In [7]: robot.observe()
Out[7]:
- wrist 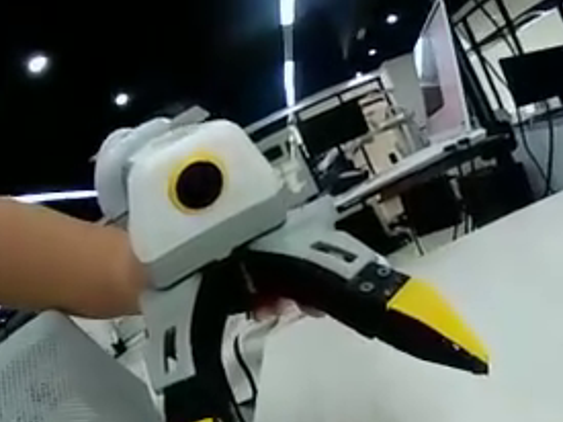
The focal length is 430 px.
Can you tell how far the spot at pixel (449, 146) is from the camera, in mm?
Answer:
around 626 millimeters
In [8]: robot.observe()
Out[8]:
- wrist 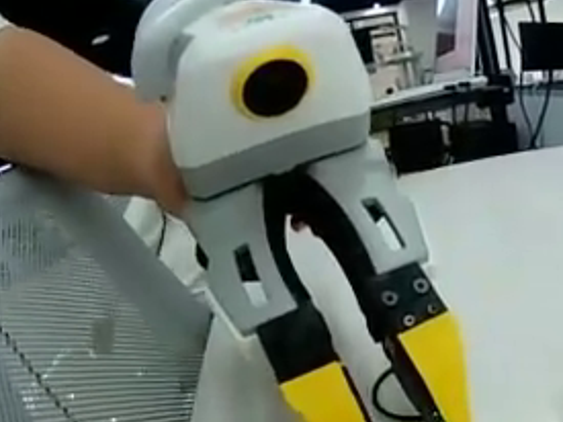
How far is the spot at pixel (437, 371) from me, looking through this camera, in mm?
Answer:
around 121 millimeters
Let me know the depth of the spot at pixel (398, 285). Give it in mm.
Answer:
around 140 millimeters
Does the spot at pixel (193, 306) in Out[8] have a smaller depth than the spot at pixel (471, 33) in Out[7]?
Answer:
yes
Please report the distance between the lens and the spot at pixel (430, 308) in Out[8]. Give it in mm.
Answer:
around 132 millimeters
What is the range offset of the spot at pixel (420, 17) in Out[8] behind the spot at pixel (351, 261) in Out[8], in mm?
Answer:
around 4681 millimeters
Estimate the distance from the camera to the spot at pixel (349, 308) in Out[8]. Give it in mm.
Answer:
around 279 millimeters
